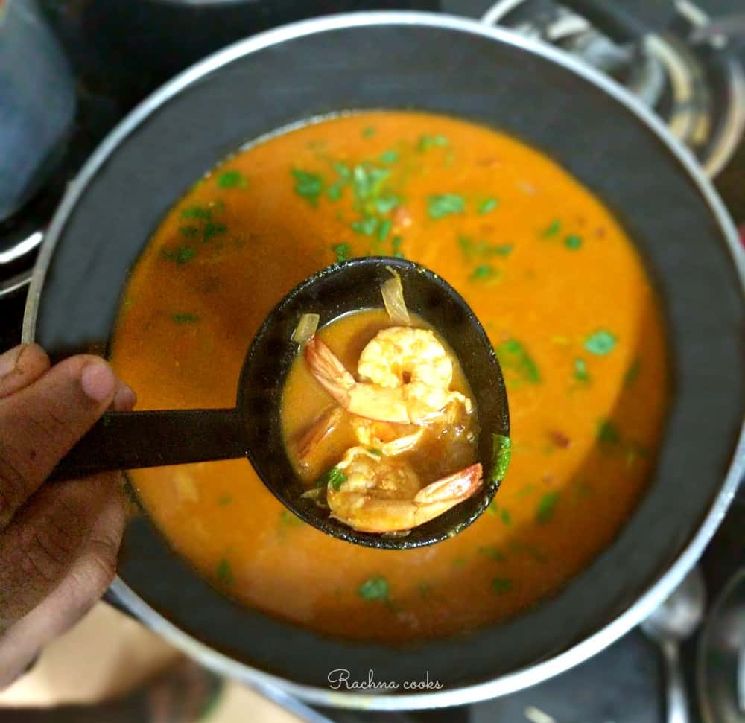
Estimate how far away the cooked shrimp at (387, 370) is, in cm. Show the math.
Edge pixels: (314, 378), (454, 360)
True size ≈ 4.6 cm
Size in pixels = √((454 - 314)² + (378 - 360)²) = 141 px
Focal length ≈ 700 px
Depth = focal length · true size / size in pixels = 700 · 4.6 / 141 = 22.8 cm
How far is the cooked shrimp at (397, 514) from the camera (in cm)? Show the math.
Edge pixels: (330, 475), (474, 494)
True size ≈ 4.5 cm
Size in pixels = √((474 - 330)² + (494 - 475)²) = 145 px
Depth = focal length · true size / size in pixels = 700 · 4.5 / 145 = 21.7 cm
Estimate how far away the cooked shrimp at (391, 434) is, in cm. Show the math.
Edge pixels: (350, 424), (424, 434)
True size ≈ 2.5 cm
Size in pixels = √((424 - 350)² + (434 - 424)²) = 75 px
Depth = focal length · true size / size in pixels = 700 · 2.5 / 75 = 23.3 cm
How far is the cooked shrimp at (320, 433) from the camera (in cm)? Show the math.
Edge pixels: (340, 407), (300, 463)
True size ≈ 2.3 cm
Size in pixels = √((340 - 300)² + (463 - 407)²) = 69 px
Depth = focal length · true size / size in pixels = 700 · 2.3 / 69 = 23.3 cm
